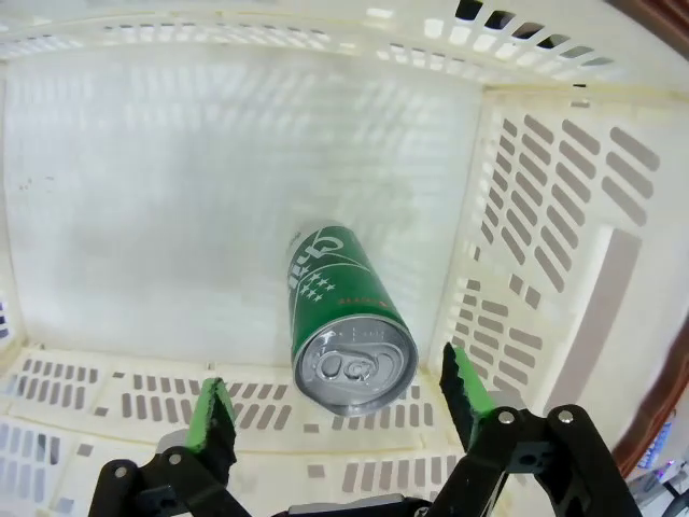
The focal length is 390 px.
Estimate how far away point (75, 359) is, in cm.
26.4
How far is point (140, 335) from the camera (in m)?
0.28
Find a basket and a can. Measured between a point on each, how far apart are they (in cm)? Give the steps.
Basket: at (496, 144), depth: about 23.7 cm
Can: at (355, 355), depth: about 15.5 cm
Offset across the image: about 15.1 cm
Depth offset = 23.7 - 15.5 = 8.2 cm
Total distance = sqrt(offset across the image^2 + depth offset^2) = sqrt(15.1^2 + 8.2^2) = 17.2 cm
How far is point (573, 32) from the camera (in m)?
0.09
